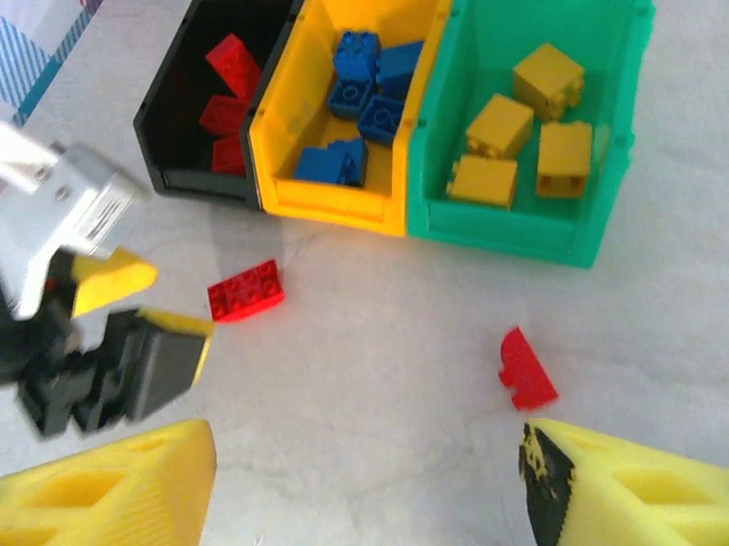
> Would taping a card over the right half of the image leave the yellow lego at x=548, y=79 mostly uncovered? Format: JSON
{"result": "no"}
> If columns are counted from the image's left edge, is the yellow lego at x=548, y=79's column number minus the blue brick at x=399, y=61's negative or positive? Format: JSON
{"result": "positive"}
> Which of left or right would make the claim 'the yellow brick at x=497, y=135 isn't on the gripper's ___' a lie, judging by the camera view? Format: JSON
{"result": "right"}
